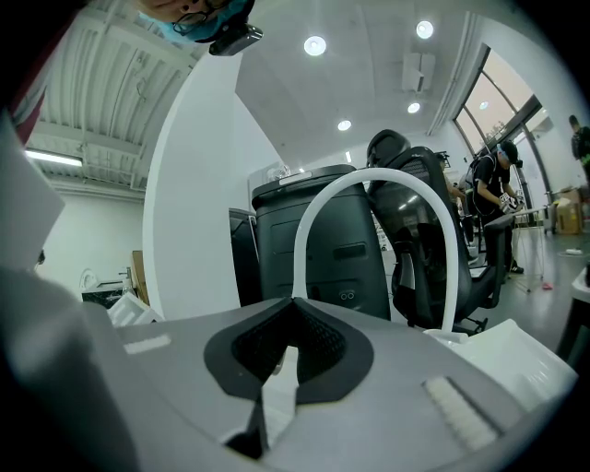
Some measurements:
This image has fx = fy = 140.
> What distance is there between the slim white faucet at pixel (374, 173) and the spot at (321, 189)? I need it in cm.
About 40.6 cm apart.
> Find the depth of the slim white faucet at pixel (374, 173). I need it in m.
Depth: 0.154 m.
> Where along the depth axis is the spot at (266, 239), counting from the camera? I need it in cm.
62.0 cm.
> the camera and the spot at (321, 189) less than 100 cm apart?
Yes
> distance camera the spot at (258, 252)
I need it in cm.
It's about 65.4 cm away.
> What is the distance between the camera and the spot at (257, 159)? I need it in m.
Approximately 2.313 m.
